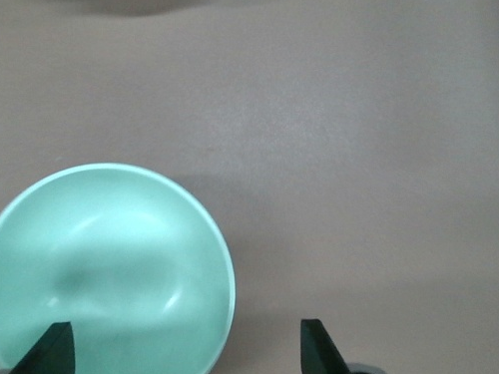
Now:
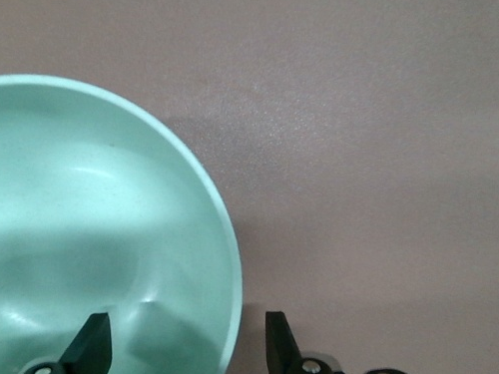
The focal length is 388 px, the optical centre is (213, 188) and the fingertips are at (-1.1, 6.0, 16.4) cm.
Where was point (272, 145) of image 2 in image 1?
[260, 191]
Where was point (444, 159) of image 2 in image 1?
[383, 199]
